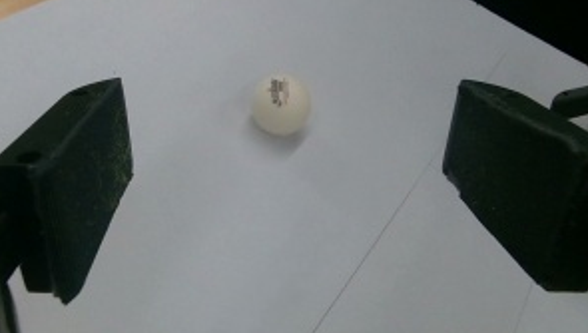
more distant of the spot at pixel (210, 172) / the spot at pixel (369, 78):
The spot at pixel (369, 78)
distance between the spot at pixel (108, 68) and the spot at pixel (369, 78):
20.4 cm
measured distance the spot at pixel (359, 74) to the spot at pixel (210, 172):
16.1 cm
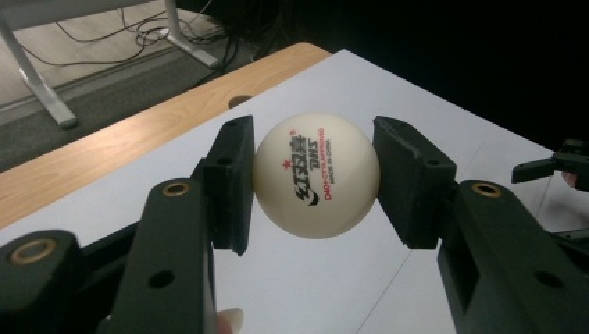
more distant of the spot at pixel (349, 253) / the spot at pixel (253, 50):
The spot at pixel (253, 50)
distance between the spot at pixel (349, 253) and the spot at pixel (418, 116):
28.0 cm
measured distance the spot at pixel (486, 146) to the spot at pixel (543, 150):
9.2 cm
